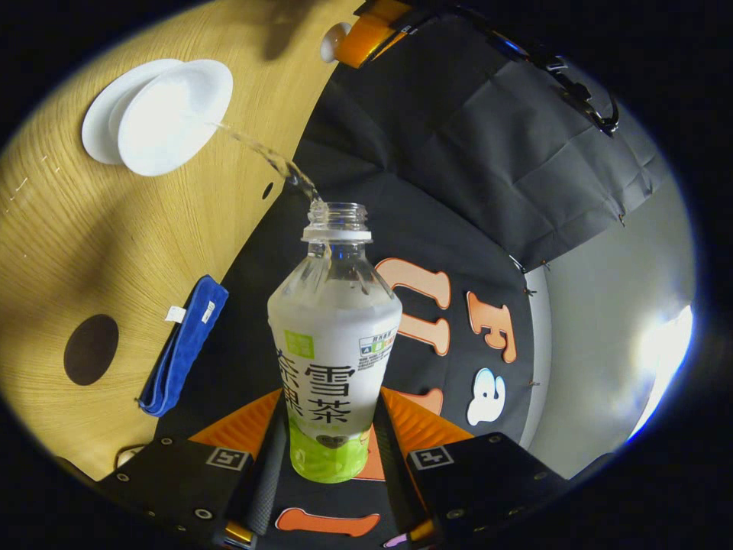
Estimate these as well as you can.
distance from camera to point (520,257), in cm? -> about 123.6 centimeters
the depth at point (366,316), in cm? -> about 8.1 centimeters
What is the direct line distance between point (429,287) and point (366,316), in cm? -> about 69.9 centimeters
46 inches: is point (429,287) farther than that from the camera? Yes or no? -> no
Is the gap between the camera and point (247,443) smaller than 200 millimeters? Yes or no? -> yes
